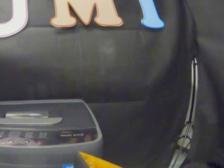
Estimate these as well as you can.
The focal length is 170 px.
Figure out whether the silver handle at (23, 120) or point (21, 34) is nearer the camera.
silver handle at (23, 120)
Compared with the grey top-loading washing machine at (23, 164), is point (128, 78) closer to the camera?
no
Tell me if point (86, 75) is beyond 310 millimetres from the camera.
yes
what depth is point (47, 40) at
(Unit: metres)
0.609
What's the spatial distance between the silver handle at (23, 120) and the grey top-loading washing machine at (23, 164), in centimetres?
15.4
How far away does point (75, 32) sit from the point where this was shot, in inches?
25.9
